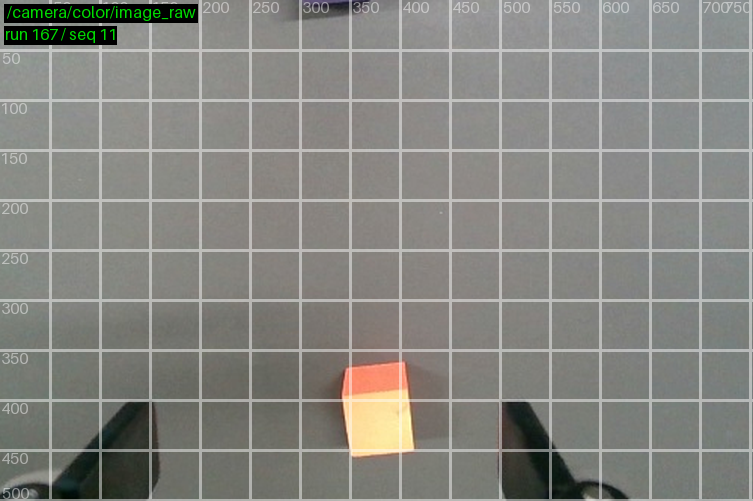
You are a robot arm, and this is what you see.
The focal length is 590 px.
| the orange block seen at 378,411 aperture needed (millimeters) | 63 |
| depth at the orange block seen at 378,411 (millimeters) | 542 |
